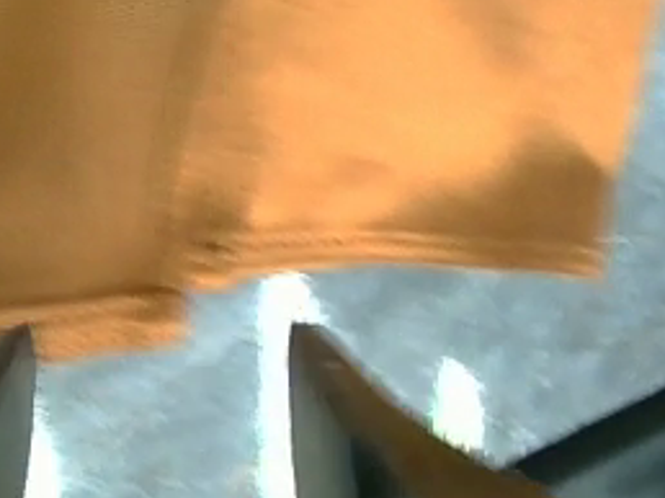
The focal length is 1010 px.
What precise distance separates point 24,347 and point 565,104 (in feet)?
0.481

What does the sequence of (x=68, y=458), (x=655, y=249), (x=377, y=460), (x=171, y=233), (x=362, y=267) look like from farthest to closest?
(x=655, y=249) → (x=362, y=267) → (x=68, y=458) → (x=171, y=233) → (x=377, y=460)

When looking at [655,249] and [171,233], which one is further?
[655,249]

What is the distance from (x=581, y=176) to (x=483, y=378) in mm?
67

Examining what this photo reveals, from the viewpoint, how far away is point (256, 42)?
19.0cm

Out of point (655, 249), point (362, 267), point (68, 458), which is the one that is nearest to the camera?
point (68, 458)

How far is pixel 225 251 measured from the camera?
204 millimetres

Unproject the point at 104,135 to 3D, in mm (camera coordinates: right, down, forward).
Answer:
(-40, -20, 173)

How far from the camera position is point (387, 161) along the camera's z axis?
8.60 inches

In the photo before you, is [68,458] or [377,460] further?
[68,458]

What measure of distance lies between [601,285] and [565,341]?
19 millimetres

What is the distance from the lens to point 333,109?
0.205 meters

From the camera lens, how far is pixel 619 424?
0.348 metres

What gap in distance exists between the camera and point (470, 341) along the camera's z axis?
27.9 cm

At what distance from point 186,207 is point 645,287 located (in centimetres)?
17.2

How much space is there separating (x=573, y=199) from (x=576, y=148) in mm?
13

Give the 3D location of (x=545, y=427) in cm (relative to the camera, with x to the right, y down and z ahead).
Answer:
(6.3, 5.4, 32.0)

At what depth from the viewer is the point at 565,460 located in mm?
338

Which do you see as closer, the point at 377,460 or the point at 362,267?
the point at 377,460

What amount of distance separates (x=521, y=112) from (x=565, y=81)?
0.013 meters

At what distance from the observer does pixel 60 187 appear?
17.1 centimetres

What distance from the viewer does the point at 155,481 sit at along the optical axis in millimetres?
232

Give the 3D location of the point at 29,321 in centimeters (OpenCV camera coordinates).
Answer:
(-5.5, 1.3, 17.8)
